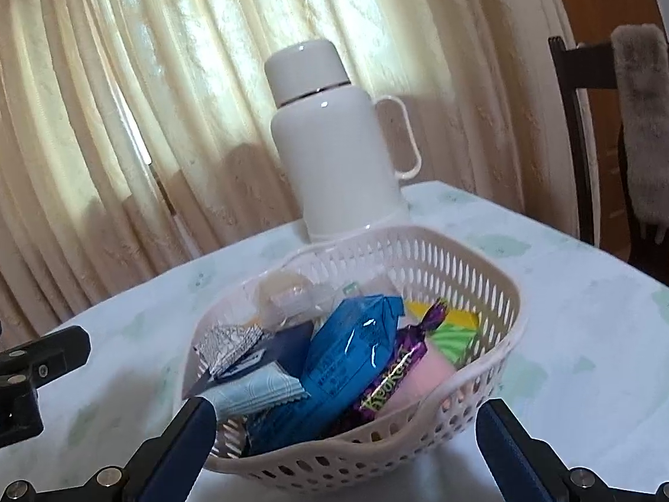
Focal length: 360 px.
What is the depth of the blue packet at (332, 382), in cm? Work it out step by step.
Real span ≈ 2.5 cm
Edge pixels: (306, 362), (355, 400)
Span in the image = √((355 − 306)² + (400 − 362)²) = 62 px
Depth = focal length × real span ÷ span in the image = 360 × 2.5 ÷ 62 = 14.5 cm
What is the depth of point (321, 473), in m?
0.123
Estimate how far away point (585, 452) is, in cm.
13.3
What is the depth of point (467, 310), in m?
0.191
